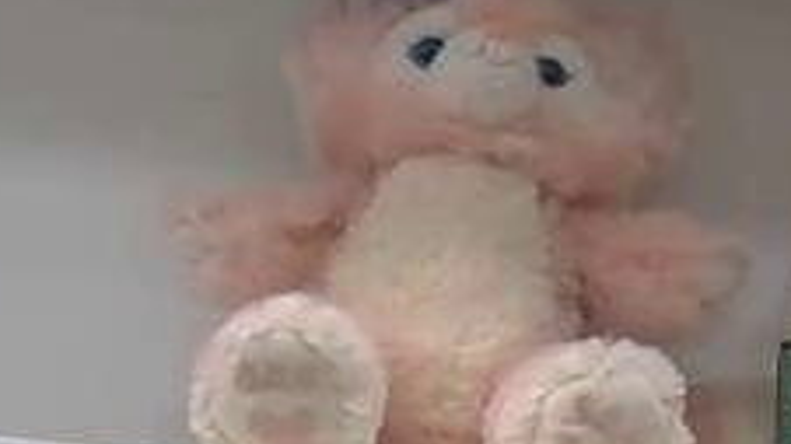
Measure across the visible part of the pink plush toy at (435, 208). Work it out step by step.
Actual size ≈ 20.2 cm
Opposite edges: (270, 191), (730, 239)
Size in the image = √((730 − 270)² + (239 − 191)²) = 462 px
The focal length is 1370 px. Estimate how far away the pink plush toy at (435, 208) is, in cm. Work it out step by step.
Distance = focal length × actual size ÷ size in the image = 1370 × 20.2 ÷ 462 = 59.9 cm
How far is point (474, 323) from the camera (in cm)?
56.1
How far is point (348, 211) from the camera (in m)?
0.603
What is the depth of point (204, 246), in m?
0.579
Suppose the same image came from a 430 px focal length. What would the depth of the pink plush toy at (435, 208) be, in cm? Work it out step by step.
Distance = focal length × actual size ÷ size in the image = 430 × 20.2 ÷ 462 = 18.8 cm
